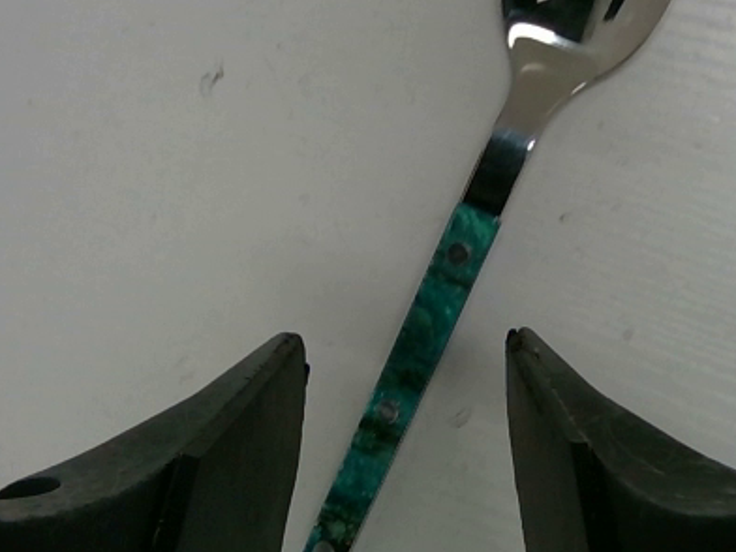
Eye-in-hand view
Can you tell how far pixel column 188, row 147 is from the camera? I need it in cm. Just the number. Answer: 22.4
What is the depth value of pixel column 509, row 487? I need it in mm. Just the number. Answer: 196
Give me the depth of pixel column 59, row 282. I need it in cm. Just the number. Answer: 24.3
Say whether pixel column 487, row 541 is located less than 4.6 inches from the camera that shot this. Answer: no
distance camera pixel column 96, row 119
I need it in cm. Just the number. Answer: 23.4
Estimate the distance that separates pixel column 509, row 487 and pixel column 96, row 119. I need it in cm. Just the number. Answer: 16.5
